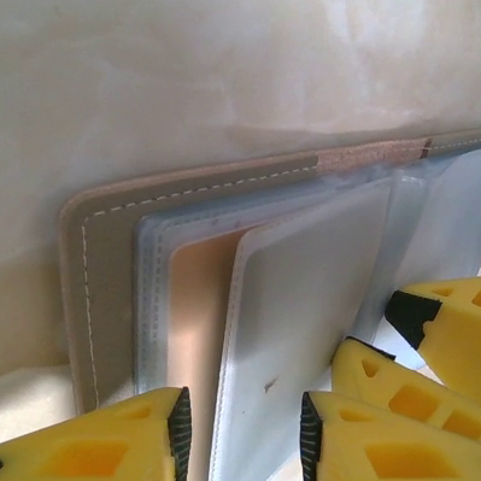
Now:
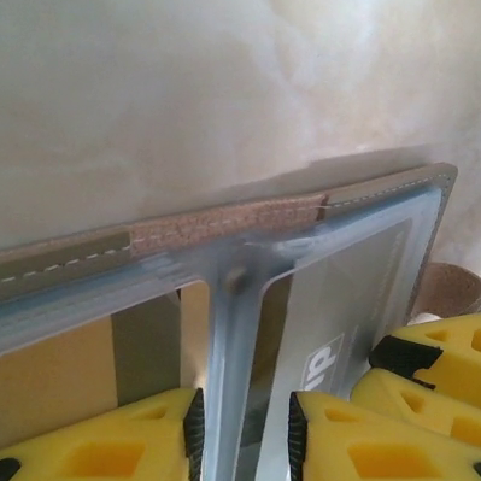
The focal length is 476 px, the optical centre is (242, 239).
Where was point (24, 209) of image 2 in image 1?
[149, 111]
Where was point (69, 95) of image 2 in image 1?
[193, 24]
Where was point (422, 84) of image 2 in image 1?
[462, 64]
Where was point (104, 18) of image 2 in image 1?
out of view
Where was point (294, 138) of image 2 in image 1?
[353, 92]
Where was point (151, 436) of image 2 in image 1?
on the gripper
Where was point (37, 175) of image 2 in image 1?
[162, 85]
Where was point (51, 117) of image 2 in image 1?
[178, 39]
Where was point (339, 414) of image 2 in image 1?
on the gripper
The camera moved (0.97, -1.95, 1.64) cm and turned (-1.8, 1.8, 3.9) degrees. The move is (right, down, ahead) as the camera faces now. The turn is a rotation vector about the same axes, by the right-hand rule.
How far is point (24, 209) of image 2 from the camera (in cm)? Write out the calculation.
In image 1: (149, 111)
Lens distortion: small
Without the rotation = (149, 111) rotated by (1.8, -1.8, -3.9) degrees = (123, 101)
Parallax in y = 101 - 209 = -108 px
Pixels from centre = 101 - 239 = -138 px
Depth = (focal length * move down - pixels from centre * move ahead) / parallax = (476 * (-1.95) - (-138) * 1.64) / (-108) = (-928.2 - (-226.32)) / (-108) = -701.88 / (-108) = 6.5 cm
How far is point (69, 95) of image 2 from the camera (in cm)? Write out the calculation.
In image 1: (193, 24)
Lens distortion: small
Without the rotation = (193, 24) rotated by (1.8, -1.8, -3.9) degrees = (162, 9)
Parallax in x = 162 - 69 = 93 px
Pixels from centre = 162 - 242 = -80 px
Depth = (focal length * move right - pixels from centre * move ahead) / parallax = (476 * 0.97 - (-80) * 1.64) / 93 = (461.72 - (-131.2)) / 93 = 592.92 / 93 = 6.4 cm
